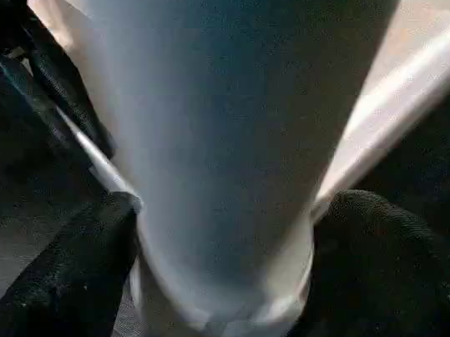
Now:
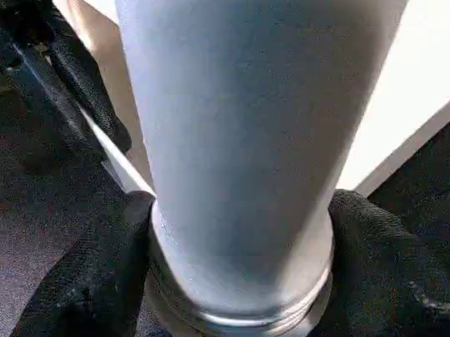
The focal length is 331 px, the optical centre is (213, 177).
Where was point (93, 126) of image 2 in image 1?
[76, 133]
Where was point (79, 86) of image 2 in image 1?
[60, 93]
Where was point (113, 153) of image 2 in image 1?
[97, 161]
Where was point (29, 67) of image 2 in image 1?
[9, 78]
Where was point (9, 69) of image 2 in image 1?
out of view
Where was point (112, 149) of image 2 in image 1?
[96, 157]
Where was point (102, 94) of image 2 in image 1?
[84, 102]
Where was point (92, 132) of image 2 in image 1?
[75, 140]
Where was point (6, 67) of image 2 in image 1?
out of view
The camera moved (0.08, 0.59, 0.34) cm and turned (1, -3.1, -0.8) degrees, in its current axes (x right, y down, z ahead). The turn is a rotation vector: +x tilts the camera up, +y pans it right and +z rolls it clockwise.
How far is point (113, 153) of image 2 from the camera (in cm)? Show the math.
Same point in image 1: (97, 161)
Lens distortion: small
Corrected for the turn = (97, 161) rotated by (-1, 3.1, 0.8) degrees = (117, 166)
Parallax in y = 166 - 153 = 13 px
Pixels from centre = 166 - 177 = -11 px
Depth = (focal length * move down - pixels from centre * move ahead) / parallax = (331 * 0.59 - (-11) * 0.34) / 13 = (195.29 - (-3.74)) / 13 = 199.03 / 13 = 15.3 cm
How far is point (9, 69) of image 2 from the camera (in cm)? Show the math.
Same point in image 1: out of view, so can't triangulate
Estimated depth ≈ 14.4 cm
